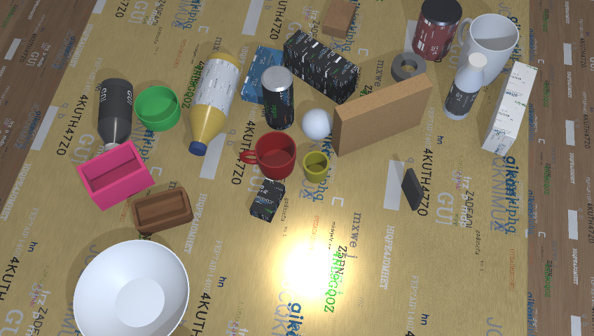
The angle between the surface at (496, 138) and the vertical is 0 deg.
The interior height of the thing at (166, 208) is 2 cm.
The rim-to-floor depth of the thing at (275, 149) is 5 cm.
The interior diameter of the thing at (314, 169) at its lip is 4 cm.
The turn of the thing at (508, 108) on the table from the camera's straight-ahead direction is 26 deg.
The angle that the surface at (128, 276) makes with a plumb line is 52 deg.
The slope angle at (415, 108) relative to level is 90 deg.
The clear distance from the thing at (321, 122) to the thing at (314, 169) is 3 cm.
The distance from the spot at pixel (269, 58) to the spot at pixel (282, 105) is 16 cm.
